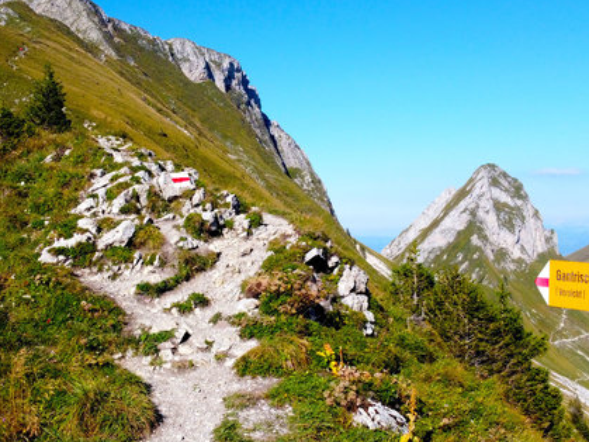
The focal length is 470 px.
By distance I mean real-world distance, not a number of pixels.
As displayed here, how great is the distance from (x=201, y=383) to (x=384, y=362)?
16.1ft

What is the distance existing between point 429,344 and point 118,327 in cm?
1001

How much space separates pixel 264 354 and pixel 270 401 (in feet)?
6.10

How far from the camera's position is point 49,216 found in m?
19.1

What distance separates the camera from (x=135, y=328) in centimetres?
1440

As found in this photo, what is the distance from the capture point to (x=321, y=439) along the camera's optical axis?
9.32m

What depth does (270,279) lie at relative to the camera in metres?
15.3

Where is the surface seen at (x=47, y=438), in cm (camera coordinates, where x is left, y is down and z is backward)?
(498, 433, -916)

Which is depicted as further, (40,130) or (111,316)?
(40,130)

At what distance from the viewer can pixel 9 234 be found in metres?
17.9

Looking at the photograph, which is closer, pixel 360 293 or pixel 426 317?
pixel 360 293

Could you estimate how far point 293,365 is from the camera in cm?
1236

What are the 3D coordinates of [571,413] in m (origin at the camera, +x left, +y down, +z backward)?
(-29.55, 20.63, -53.40)

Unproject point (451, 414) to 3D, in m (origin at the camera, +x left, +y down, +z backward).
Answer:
(-3.54, 4.41, -11.13)

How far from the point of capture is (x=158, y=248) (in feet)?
59.3

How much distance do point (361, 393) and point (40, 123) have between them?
28659 millimetres

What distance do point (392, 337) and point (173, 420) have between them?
7.48 meters

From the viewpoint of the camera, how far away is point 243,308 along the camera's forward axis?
49.2 feet

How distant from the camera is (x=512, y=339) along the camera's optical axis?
38.2 meters

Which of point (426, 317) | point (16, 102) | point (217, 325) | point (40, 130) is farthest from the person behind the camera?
point (16, 102)

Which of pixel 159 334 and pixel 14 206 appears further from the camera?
pixel 14 206

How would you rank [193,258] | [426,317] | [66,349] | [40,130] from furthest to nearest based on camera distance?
[426,317]
[40,130]
[193,258]
[66,349]

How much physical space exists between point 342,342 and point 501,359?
92.8ft
